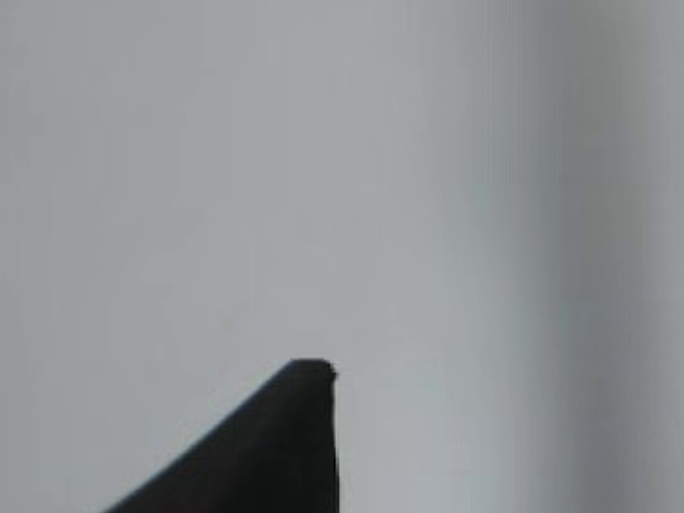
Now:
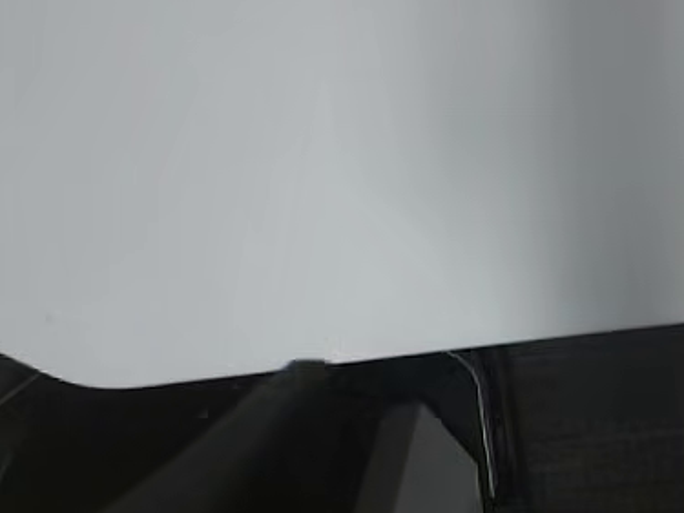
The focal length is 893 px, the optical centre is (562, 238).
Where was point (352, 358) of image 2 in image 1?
out of view
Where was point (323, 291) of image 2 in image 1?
out of view
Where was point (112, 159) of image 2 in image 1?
out of view
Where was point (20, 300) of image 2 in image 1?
out of view
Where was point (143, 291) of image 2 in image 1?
out of view
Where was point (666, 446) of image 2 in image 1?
out of view
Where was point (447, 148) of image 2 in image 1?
out of view
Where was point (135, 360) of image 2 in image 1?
out of view
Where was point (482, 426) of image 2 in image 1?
out of view
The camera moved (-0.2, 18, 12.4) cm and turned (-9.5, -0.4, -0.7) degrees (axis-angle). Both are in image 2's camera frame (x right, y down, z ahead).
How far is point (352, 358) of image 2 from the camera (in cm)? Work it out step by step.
Match in image 1: out of view, so can't triangulate
Estimated depth ≈ 30.8 cm
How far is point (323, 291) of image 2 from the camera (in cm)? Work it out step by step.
Match in image 1: out of view, so can't triangulate
Estimated depth ≈ 30.4 cm
